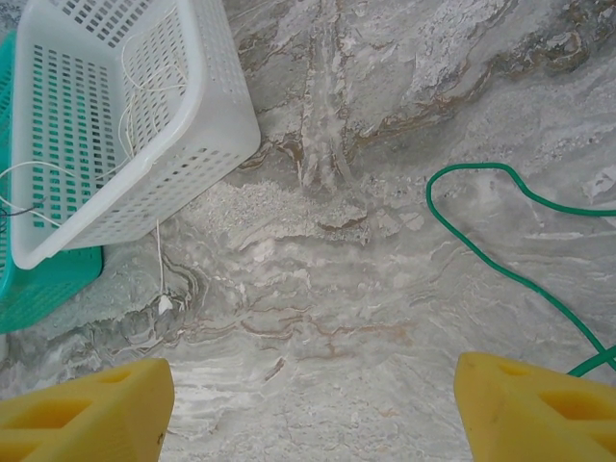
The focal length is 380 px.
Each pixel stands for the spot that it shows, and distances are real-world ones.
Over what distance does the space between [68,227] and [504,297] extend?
29.8 centimetres

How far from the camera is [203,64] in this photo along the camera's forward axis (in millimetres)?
220

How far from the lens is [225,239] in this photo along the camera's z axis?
333mm

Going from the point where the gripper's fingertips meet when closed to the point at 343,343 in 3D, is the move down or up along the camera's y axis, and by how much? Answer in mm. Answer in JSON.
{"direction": "down", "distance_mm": 39}

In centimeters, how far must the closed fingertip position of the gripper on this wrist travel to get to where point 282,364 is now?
19.5

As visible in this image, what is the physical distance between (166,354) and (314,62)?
0.295 metres

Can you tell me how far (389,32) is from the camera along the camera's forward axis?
274mm

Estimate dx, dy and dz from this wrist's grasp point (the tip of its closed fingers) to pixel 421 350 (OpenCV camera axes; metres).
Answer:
(0.065, 0.036, 0.129)

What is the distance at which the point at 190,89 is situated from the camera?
221 mm

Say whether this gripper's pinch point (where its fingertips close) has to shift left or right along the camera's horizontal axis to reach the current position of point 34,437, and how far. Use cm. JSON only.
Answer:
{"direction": "left", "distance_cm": 4.5}

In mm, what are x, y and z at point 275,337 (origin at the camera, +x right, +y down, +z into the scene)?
(-25, 80, 284)

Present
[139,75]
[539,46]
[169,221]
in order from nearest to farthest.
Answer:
[539,46] < [169,221] < [139,75]

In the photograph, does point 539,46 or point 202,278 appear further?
point 202,278

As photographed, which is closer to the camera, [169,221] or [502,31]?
[502,31]

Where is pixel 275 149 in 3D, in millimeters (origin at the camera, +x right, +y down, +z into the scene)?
(-28, -69, 318)

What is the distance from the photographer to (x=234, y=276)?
320mm

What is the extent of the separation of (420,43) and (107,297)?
1.335 feet

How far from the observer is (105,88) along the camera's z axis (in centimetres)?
47.4

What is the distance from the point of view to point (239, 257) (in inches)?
12.60

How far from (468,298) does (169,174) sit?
0.223 m

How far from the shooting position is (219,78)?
0.889 feet

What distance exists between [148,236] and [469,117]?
32.9 centimetres

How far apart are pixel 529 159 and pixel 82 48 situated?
0.528 meters

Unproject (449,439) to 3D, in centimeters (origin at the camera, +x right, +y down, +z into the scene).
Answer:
(7.7, 11.5, 20.5)

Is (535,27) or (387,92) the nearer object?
(535,27)

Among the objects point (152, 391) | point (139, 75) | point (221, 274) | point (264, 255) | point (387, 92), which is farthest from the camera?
point (139, 75)

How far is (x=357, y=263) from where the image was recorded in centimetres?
25.6
